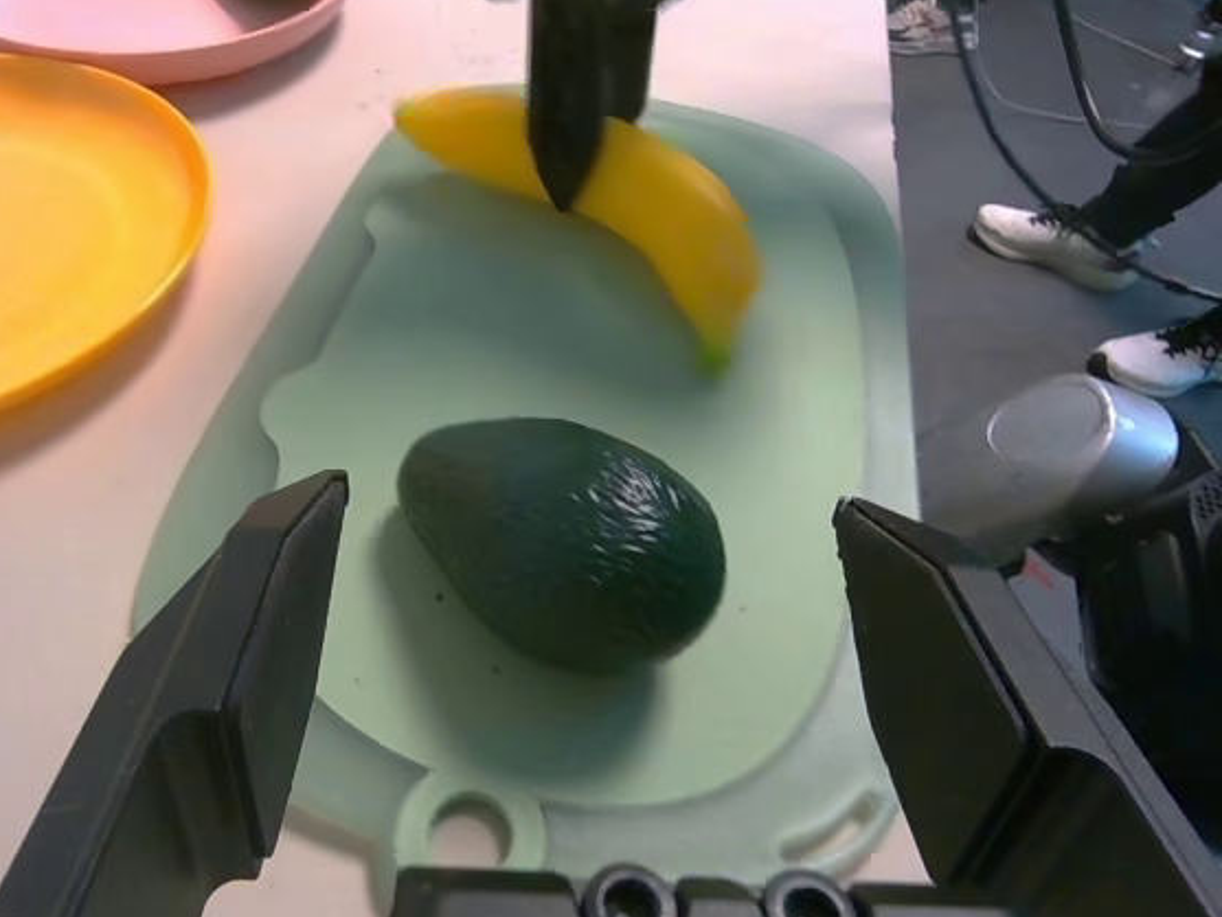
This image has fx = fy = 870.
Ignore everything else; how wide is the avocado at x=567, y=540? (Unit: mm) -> I'd put it at 51 mm.
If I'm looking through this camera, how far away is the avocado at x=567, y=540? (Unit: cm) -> That's 17.7 cm.
